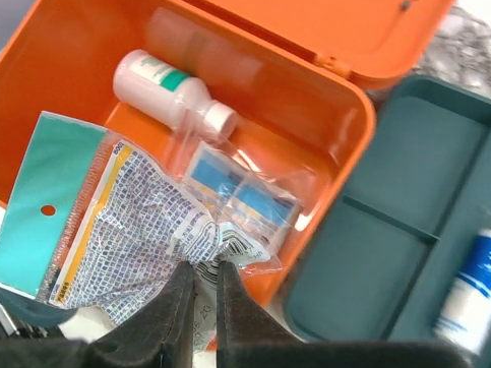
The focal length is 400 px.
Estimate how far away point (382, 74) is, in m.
0.21
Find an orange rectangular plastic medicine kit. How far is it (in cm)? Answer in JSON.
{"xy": [285, 47], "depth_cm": 22.4}
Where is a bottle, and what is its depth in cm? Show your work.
Pixel: (148, 83)
Edges: (118, 66), (232, 131)
Span in pixels = √((232 - 118)² + (131 - 66)²) = 131 px
Physical span ≈ 10.5 cm
Depth = focal length × physical span / span in pixels = 400 × 10.5 / 131 = 32.1 cm
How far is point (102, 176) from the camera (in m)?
0.13
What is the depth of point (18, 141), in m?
0.28
